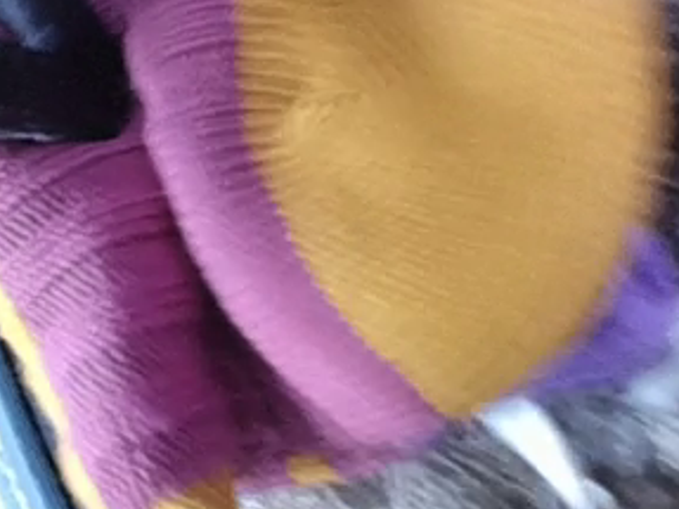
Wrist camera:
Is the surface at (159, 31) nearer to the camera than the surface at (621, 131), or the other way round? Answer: the surface at (621, 131)
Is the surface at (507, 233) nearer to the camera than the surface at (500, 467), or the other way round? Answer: the surface at (507, 233)
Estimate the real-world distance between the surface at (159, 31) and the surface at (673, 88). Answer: 57 millimeters
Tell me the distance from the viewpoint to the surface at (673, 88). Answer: 73 millimeters
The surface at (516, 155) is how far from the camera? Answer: 70 millimeters
